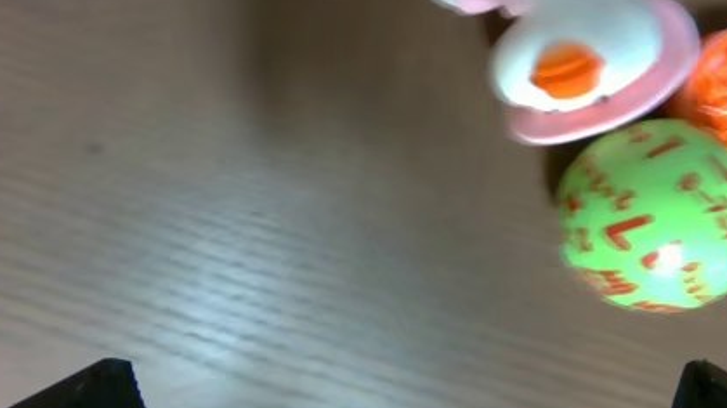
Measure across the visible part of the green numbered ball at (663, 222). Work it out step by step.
Real size ≈ 6.1 cm
Edge pixels: (663, 120), (663, 311)
Size in pixels = 311 - 120 = 191 px
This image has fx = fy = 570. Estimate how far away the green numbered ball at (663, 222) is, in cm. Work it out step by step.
Distance = focal length * real size / size in pixels = 570 * 6.1 / 191 = 18.2 cm
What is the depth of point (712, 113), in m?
0.20
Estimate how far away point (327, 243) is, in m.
0.22
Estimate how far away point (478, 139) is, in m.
0.22
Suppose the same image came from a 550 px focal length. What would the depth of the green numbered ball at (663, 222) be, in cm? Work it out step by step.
Distance = focal length * real size / size in pixels = 550 * 6.1 / 191 = 17.6 cm
